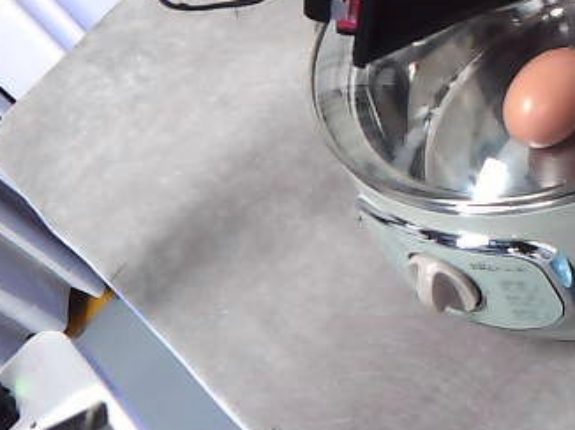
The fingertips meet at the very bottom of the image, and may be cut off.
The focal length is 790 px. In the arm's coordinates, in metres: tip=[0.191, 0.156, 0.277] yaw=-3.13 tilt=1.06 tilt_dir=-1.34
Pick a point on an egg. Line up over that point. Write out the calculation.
Egg: pixel (551, 94)
Spot straight below the gripper: below the image
Offset right in the image ≈ 0.019 m
Offset up in the image ≈ 0.262 m
Image right, in the arm's axes = (cos(yaw), sin(yaw)) = (cos(-3.13), sin(-3.13)) = (-1.000, -0.012)
Image up, in the arm's axes = (-sin(yaw), cos(yaw)) = (0.012, -1.000)
Move = offset right * image right + offset up * image up = 0.019 * (-1.000, -0.012) + 0.262 * (0.012, -1.000) = (-0.016, -0.262) m
New position = tip + move = (0.191, 0.156) + (-0.016, -0.262) = (0.175, -0.106) m
Length of the move = sqrt((-0.016)^2 + (-0.262)^2) = 0.262 m
Lined up before moving (within 0.02 m)? 0.262 >= 0.02, so no
